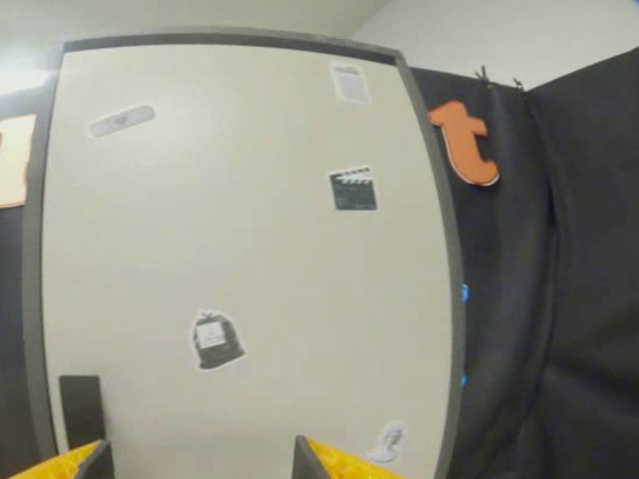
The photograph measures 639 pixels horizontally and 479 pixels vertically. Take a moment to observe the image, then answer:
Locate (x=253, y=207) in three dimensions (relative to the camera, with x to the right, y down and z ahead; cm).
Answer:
(-4.6, -2.6, 27.2)

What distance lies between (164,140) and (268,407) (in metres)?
0.235

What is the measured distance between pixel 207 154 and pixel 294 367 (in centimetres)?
18.7

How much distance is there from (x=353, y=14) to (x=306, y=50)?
198.2 centimetres

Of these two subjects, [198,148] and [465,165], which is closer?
[198,148]

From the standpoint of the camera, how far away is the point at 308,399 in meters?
0.254

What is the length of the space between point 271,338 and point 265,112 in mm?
199

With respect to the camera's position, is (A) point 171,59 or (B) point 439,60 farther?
(B) point 439,60

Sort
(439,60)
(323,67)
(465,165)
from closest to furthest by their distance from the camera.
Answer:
(323,67) → (465,165) → (439,60)

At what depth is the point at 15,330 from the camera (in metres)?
0.615

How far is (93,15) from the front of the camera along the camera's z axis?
137.4 centimetres

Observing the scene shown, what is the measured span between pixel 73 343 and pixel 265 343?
132 mm

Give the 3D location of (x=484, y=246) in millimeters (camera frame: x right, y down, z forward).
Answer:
(396, 6, 861)

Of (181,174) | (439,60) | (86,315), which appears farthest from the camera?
(439,60)

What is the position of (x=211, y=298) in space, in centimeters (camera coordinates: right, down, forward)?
(-7.1, 4.5, 24.6)

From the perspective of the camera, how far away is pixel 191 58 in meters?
0.286

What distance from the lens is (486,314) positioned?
2.743 ft

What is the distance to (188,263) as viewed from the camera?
24.7cm

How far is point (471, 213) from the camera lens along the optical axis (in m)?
0.869

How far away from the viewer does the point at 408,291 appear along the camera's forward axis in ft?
0.991

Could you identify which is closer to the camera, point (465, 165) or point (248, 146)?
point (248, 146)

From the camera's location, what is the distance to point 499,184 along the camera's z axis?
89.1 centimetres

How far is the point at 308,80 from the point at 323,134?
0.213 ft
